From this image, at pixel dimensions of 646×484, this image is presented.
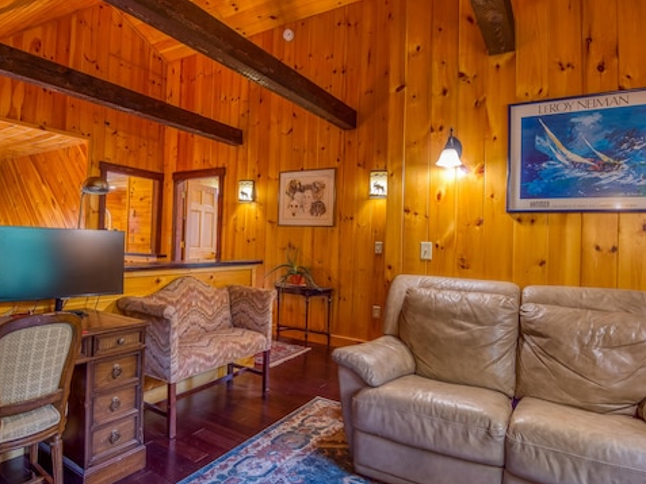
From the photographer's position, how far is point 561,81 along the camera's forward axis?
8.76 feet

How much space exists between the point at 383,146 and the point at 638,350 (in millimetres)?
3120

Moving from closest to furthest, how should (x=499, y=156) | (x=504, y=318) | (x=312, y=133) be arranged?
(x=504, y=318), (x=499, y=156), (x=312, y=133)

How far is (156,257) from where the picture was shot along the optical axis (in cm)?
629

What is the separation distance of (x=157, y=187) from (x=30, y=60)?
3206 mm

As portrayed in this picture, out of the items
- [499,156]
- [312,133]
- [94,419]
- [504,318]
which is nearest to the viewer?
[94,419]

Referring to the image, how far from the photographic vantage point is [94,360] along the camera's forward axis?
1.90 meters

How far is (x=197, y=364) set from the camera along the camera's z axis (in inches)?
102

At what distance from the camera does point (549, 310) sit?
2346 millimetres

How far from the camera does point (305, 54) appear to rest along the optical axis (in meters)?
5.19

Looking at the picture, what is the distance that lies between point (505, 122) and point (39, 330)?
2870 millimetres

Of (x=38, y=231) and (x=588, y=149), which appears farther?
(x=588, y=149)

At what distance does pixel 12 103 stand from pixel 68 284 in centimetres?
386

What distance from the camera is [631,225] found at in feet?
8.33

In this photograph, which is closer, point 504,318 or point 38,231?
point 38,231

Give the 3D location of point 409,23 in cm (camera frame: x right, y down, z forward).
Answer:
(64, -165, 310)

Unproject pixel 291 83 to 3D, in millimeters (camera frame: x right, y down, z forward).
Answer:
(-288, -1409, 3560)

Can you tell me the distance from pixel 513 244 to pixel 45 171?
20.2 ft

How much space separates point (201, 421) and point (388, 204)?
2.03 meters

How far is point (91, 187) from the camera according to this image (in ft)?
9.15

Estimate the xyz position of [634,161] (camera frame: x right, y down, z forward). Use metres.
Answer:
(1.78, -0.47, 2.52)

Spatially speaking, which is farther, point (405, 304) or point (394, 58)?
point (394, 58)

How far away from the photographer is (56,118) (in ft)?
16.2
